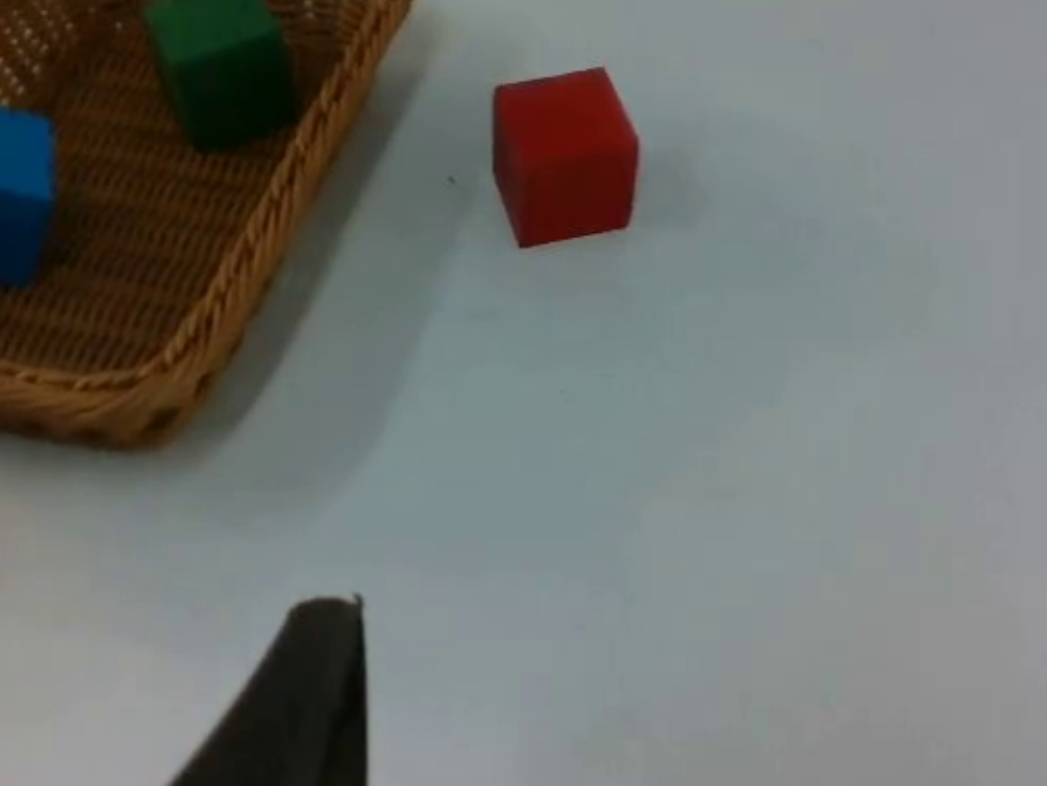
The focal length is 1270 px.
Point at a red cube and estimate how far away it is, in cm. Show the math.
Position in the image: (566, 155)
Edges: (552, 77), (580, 235)
Size in pixels = sqrt((580 - 552)^2 + (235 - 77)^2) = 160 px
Actual size ≈ 6.7 cm
Distance = focal length * actual size / size in pixels = 1270 * 6.7 / 160 = 53.2 cm
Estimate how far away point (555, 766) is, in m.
0.397
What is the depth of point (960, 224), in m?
0.536
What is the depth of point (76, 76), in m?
0.615
